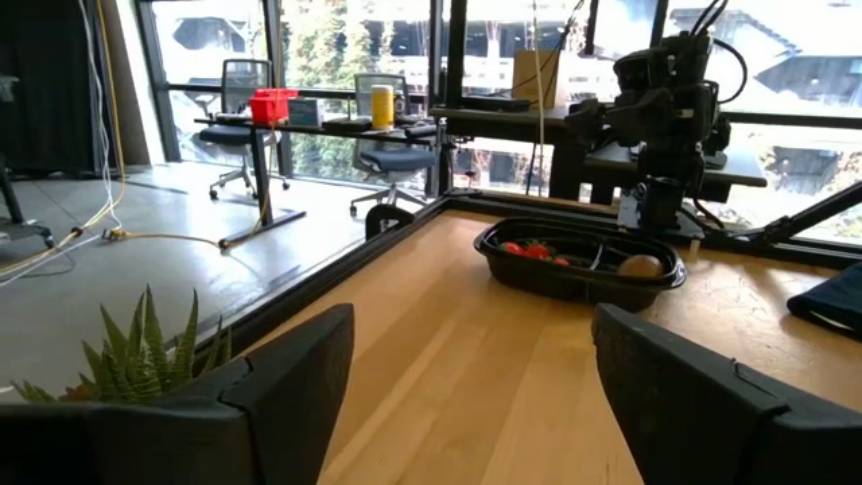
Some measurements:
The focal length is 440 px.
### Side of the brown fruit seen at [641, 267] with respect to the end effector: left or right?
Right.

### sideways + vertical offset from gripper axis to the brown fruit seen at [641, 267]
Right by 22.0 cm; down by 13.2 cm.

